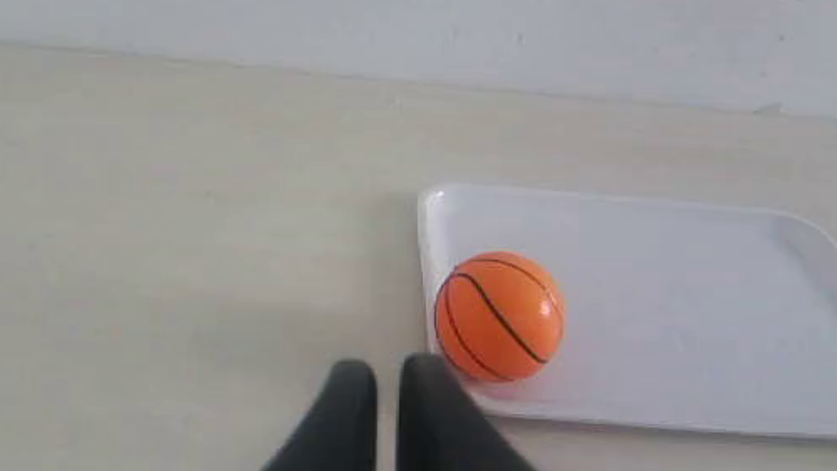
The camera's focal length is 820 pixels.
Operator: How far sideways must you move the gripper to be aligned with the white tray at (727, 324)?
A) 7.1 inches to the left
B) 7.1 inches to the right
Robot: B
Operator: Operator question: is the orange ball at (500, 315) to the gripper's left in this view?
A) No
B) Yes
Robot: A
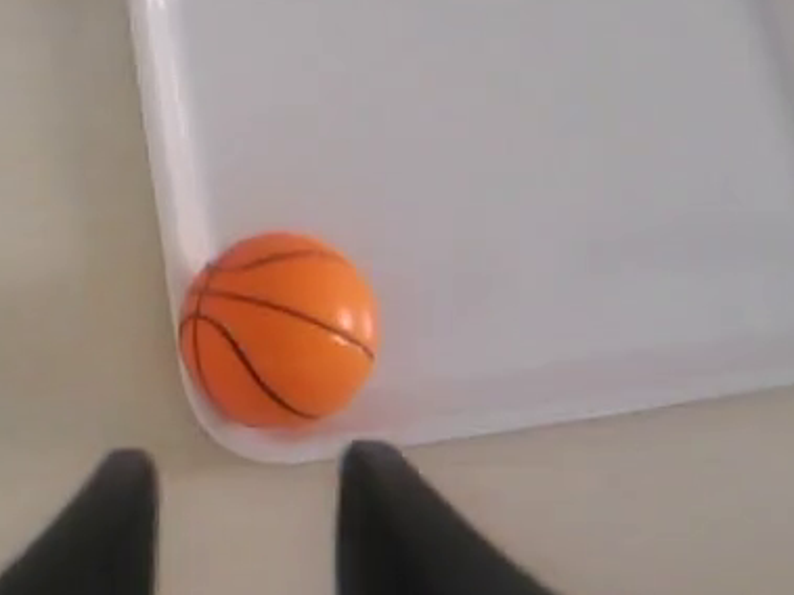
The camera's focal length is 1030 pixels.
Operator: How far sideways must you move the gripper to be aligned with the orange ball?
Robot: 0.3 inches to the right
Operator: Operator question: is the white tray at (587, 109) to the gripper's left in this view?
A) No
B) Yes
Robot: A
